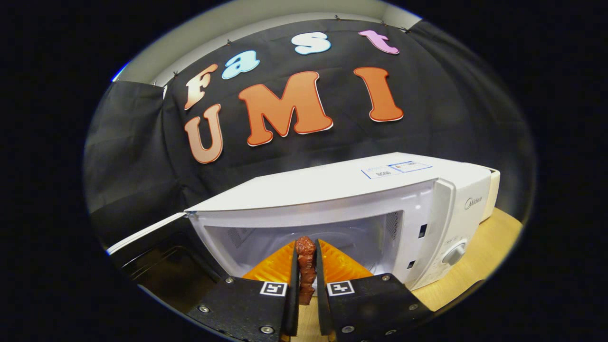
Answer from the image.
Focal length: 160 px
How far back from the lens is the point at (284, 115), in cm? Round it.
56 cm from the camera.
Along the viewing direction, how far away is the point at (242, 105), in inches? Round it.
The depth is 23 in.
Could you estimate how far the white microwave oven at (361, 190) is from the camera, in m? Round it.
I'd say 0.14 m.
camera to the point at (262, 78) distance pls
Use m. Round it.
Maybe 0.53 m.
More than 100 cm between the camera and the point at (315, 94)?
Nope.
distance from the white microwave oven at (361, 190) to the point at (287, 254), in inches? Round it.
Roughly 4 in.
